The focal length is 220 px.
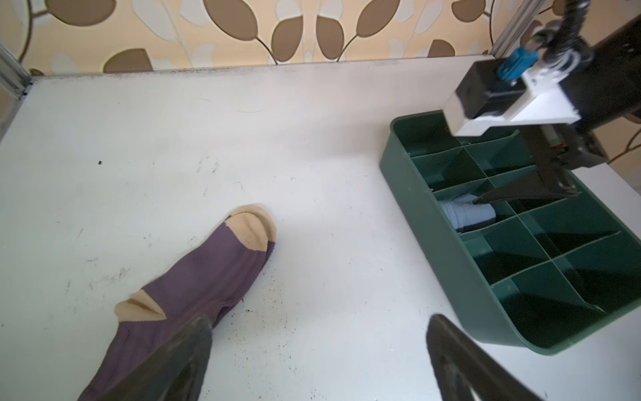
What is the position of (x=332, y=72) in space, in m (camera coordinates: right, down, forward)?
(0.030, -0.290, 0.540)

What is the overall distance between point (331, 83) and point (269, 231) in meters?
0.37

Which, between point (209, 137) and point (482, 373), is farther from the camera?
point (209, 137)

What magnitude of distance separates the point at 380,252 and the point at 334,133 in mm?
230

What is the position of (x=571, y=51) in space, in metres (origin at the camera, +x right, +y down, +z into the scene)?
(0.175, -0.096, 0.155)

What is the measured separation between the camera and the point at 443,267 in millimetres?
292

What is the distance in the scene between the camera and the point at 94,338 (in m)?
0.24

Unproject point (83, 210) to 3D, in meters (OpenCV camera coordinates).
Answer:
(-0.332, 0.013, 0.312)

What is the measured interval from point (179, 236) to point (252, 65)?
41.9cm

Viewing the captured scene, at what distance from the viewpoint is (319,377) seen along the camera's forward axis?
24.7cm

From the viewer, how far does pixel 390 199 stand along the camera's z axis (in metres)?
0.37

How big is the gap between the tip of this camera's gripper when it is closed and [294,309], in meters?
0.20

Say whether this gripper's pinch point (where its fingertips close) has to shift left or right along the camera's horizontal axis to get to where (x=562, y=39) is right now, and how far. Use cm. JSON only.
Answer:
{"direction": "right", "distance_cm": 15.3}

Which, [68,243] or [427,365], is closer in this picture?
[427,365]

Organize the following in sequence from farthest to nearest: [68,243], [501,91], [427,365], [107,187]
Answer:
[107,187], [68,243], [427,365], [501,91]

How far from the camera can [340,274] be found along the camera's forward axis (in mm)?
304

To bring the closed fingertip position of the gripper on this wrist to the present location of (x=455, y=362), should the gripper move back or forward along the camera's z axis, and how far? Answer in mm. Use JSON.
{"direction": "back", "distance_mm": 19}

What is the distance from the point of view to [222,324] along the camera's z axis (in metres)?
0.26

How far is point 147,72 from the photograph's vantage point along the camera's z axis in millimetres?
498

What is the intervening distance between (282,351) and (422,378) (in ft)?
0.54

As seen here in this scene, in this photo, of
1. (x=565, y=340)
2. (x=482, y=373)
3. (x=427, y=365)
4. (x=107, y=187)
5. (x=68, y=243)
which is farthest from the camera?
(x=107, y=187)

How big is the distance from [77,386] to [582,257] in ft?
2.08

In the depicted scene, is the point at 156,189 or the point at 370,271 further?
the point at 156,189

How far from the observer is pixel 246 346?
254 mm

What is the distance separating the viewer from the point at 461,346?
0.07m

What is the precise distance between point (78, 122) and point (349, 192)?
48.2cm

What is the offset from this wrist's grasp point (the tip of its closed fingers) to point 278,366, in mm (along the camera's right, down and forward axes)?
(-45, 122, 154)
